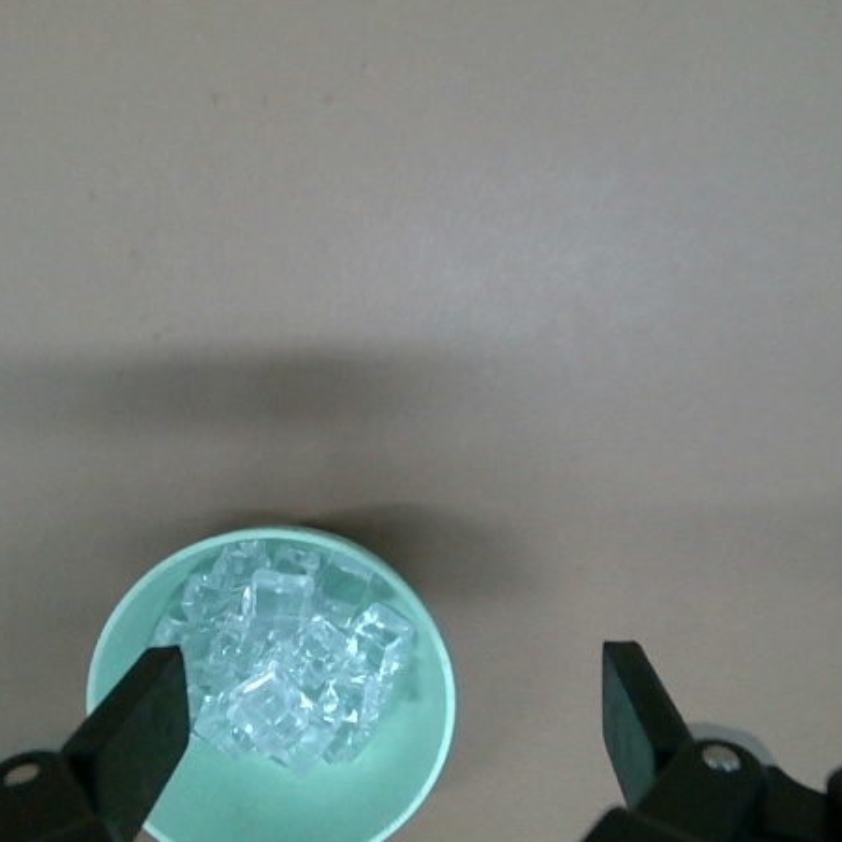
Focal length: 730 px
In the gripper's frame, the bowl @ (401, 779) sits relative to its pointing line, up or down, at 103 millimeters down.
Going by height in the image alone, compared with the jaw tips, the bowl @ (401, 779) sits lower.
